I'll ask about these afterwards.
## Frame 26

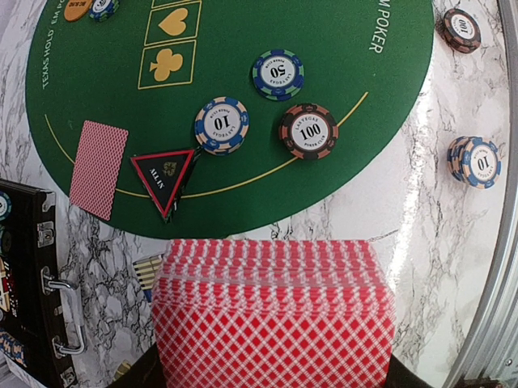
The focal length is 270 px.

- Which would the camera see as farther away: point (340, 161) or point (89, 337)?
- Point (89, 337)
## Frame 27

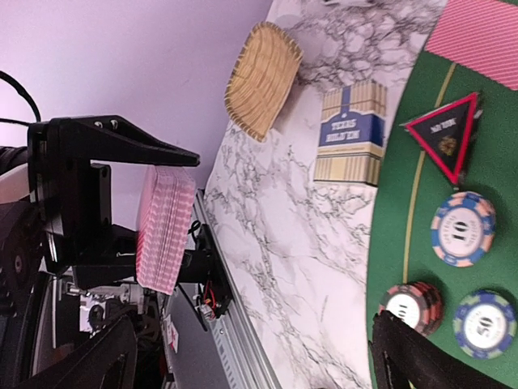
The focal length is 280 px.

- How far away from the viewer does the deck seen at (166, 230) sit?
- Approx. 126 mm
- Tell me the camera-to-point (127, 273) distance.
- Approx. 158 mm
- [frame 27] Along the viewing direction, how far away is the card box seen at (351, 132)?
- Approx. 223 mm
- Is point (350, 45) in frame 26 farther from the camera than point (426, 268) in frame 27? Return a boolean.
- True
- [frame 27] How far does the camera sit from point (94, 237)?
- Approx. 181 mm
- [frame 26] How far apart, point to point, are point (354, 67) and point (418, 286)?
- Approx. 191 mm
